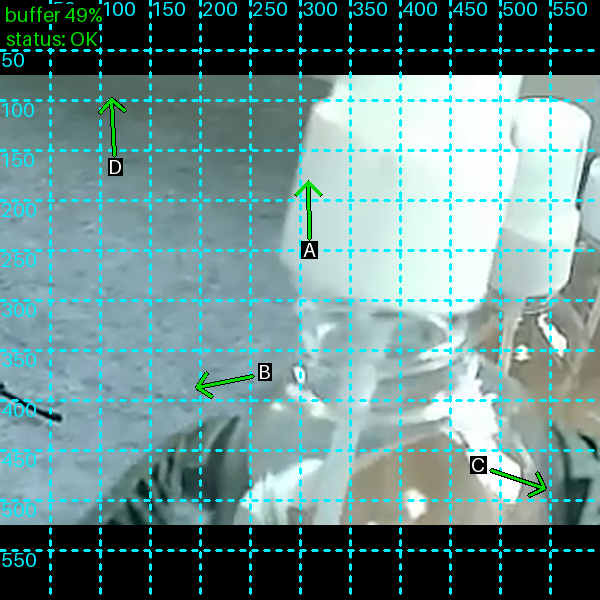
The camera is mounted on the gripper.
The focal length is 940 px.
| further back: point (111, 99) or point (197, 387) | point (111, 99) |
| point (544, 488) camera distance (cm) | 10.3 |
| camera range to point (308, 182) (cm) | 9.6 |
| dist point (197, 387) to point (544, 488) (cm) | 26.5 |
